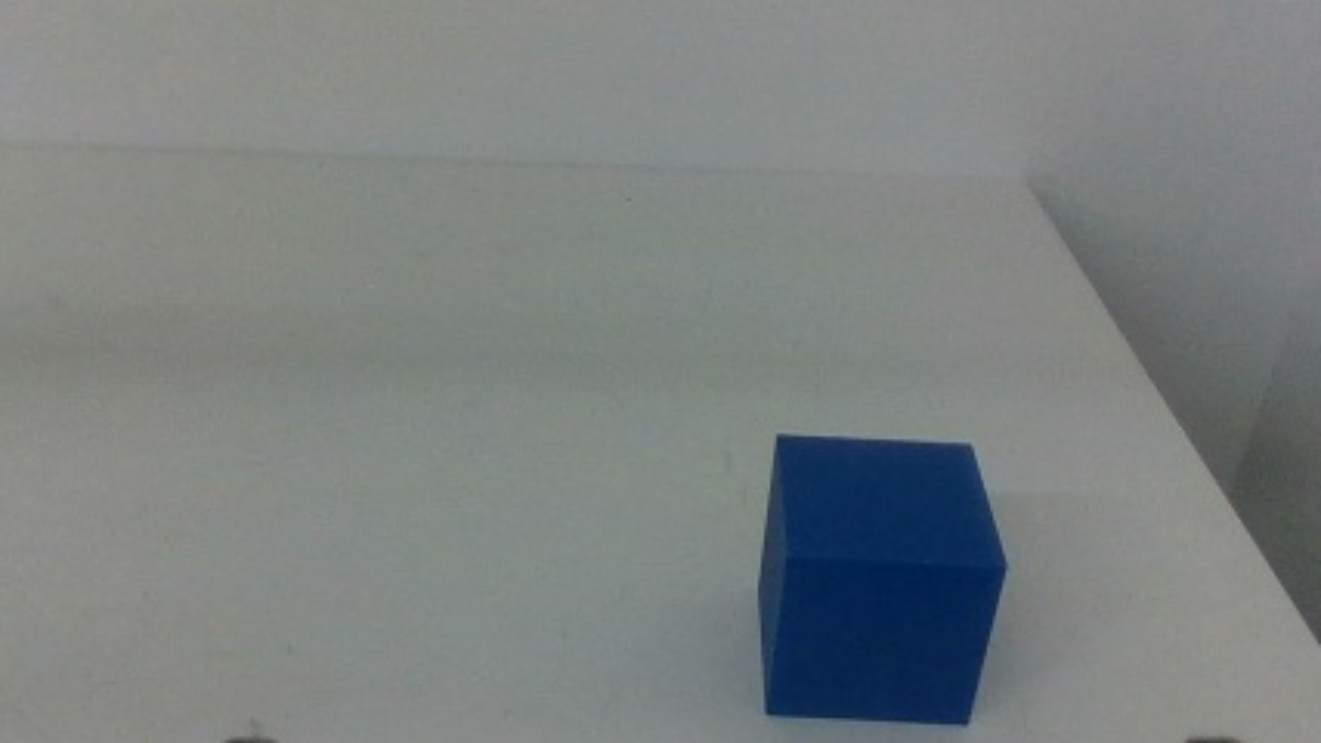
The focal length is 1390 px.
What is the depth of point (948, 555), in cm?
30.6
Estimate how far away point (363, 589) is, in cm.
36.5
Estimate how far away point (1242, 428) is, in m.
0.706
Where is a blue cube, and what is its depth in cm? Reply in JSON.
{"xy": [886, 561], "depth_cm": 30.4}
